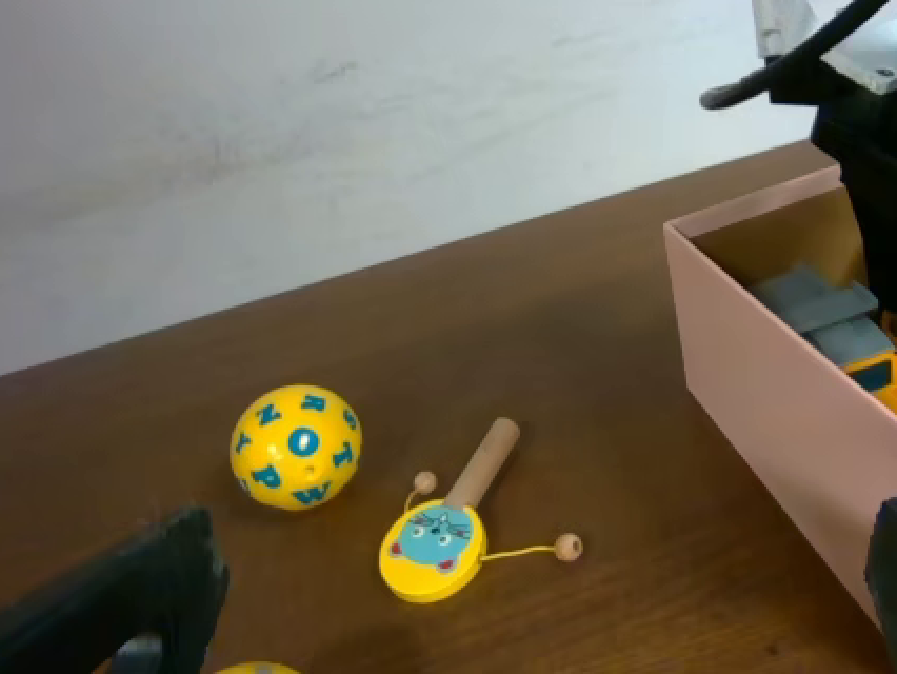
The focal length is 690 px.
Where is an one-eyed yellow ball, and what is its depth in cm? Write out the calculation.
Pixel: (300, 430)
Edges: (232, 447), (361, 447)
Size in the image = 361 - 232 = 129 px
Physical size ≈ 6.1 cm
Distance = focal length · physical size / size in the image = 690 · 6.1 / 129 = 32.6 cm
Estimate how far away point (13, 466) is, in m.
0.46
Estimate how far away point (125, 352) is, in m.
0.58
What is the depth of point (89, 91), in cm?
51.3
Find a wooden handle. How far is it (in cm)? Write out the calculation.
Pixel: (500, 441)
Edges: (456, 509), (511, 421)
Size in the image = √((511 - 456)² + (509 - 421)²) = 104 px
Physical size ≈ 5.5 cm
Distance = focal length · physical size / size in the image = 690 · 5.5 / 104 = 36.5 cm
